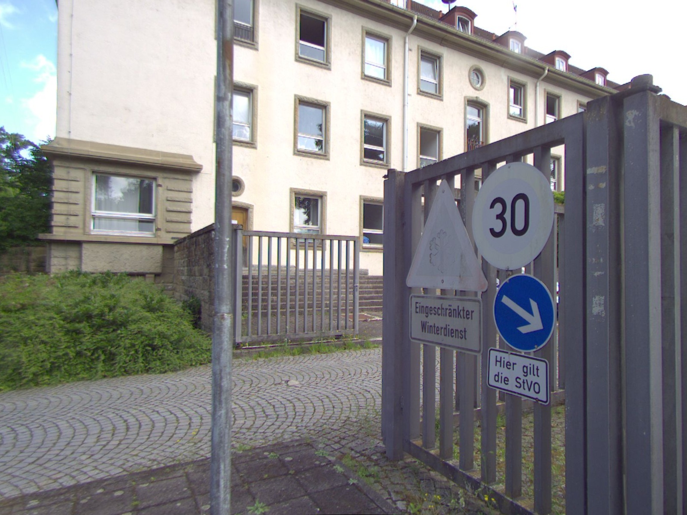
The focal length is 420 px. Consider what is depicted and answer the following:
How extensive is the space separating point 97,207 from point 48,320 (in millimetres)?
7942

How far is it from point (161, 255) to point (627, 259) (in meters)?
14.2

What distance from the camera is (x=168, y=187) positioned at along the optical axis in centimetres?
1419

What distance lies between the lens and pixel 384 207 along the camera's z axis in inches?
135

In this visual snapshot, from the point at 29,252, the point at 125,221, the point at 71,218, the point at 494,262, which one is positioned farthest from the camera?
the point at 29,252

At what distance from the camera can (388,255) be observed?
3.35 m

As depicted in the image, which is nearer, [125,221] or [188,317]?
[188,317]

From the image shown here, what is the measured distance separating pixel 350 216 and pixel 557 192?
15.4 meters

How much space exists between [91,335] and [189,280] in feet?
12.0

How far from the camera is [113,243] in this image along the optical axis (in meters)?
13.3

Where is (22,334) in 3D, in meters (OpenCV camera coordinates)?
(-4.82, 1.12, 6.52)

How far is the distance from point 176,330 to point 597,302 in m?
6.92

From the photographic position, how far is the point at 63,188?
42.1 ft

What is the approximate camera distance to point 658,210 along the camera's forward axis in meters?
1.94

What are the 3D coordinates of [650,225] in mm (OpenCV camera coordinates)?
(1438, -145, 1935)

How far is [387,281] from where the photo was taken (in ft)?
11.0

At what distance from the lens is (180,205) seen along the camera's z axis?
14.4 metres

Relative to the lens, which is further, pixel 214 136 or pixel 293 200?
pixel 293 200

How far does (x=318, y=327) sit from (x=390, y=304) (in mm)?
5790

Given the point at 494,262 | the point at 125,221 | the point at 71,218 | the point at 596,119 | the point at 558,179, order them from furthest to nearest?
the point at 125,221, the point at 71,218, the point at 494,262, the point at 558,179, the point at 596,119

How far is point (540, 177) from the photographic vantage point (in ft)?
7.23

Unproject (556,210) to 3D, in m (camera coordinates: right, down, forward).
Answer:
(1.08, -0.23, 2.11)

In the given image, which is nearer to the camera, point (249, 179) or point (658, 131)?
point (658, 131)
